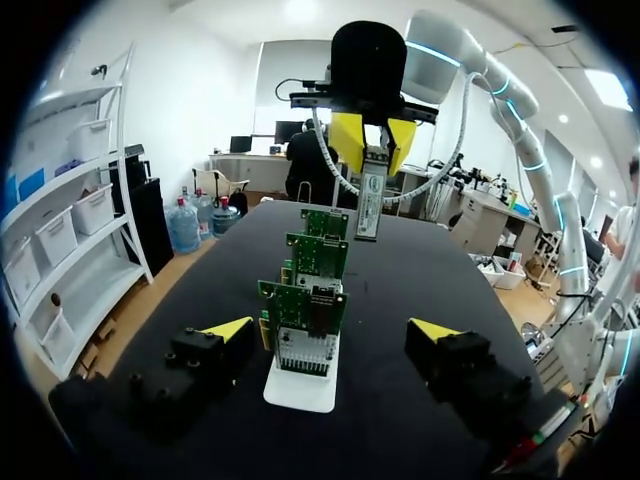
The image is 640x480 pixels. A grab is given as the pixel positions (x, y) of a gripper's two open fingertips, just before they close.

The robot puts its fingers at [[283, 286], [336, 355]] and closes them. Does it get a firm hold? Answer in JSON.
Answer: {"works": true}

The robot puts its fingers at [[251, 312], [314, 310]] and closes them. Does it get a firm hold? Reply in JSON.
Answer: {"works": false, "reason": "finger_hits_object"}

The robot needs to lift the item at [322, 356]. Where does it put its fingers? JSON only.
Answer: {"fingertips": [[250, 307], [350, 322]]}

